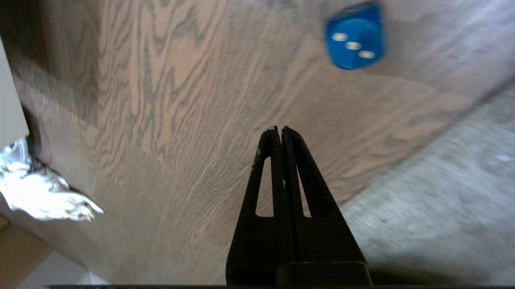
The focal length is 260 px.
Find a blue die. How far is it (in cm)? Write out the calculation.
Position in the image: (353, 28)
Endpoints: (326, 39), (381, 33)
Apparent size = √((381 - 326)² + (39 - 33)²) = 55 px
Real size ≈ 4.7 cm
Depth = focal length × real size / apparent size = 260 × 4.7 / 55 = 22.2 cm
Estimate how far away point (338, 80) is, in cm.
31.6
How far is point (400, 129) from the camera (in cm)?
32.6
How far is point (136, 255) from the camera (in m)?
1.047
